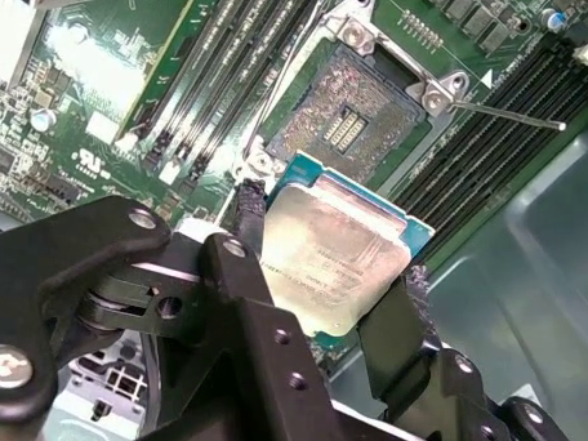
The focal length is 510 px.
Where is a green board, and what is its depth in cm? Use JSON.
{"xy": [3, 123], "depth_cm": 24.6}
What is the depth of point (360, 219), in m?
0.137
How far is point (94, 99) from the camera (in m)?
0.239
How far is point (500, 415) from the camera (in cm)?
11.4
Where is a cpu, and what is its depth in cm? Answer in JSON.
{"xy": [326, 275], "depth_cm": 14.8}
